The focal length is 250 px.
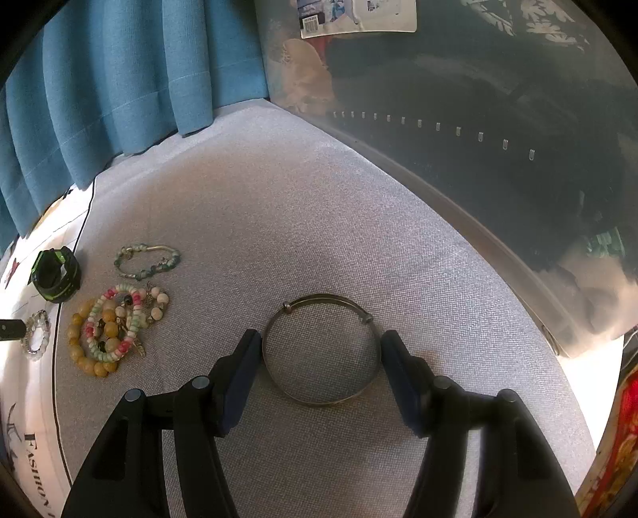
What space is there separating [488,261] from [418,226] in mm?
59

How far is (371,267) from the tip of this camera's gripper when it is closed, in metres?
0.053

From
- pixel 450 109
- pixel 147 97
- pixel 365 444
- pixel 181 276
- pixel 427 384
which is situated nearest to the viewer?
pixel 427 384

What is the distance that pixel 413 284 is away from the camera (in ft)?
0.463

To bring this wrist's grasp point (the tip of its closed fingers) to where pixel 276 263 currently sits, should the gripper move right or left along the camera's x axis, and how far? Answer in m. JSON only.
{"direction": "left", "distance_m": 0.028}

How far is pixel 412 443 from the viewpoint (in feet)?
0.291

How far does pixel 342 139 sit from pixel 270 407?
25.8 centimetres

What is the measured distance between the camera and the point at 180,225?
184 millimetres

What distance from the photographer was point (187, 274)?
6.03 inches

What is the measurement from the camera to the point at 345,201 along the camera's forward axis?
0.188 m

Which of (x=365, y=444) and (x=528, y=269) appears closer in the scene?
(x=365, y=444)

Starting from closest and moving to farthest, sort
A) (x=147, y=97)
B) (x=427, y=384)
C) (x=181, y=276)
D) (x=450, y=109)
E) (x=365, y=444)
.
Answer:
(x=427, y=384) < (x=365, y=444) < (x=450, y=109) < (x=181, y=276) < (x=147, y=97)

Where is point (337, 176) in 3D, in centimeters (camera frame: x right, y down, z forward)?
(1.7, -8.3, 20.7)

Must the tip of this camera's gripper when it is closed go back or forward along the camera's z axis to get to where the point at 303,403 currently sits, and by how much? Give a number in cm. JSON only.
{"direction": "back", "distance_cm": 2.5}

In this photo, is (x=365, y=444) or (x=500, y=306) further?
(x=500, y=306)

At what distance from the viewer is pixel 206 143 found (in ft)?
0.891

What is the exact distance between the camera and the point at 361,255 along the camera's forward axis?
0.156 meters

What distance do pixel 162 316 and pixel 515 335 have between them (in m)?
0.225

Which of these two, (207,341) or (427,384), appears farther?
(207,341)

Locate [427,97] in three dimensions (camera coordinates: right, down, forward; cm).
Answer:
(7.3, -11.6, 12.3)

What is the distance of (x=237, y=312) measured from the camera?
0.445ft

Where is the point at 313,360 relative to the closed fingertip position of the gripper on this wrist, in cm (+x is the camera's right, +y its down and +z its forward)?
(-0.4, 0.9, -1.1)

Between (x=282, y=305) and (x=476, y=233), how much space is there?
143 mm

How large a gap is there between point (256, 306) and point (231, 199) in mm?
111

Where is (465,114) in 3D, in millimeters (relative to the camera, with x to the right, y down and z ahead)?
(89, -94, 107)

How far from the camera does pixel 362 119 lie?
20.0 cm
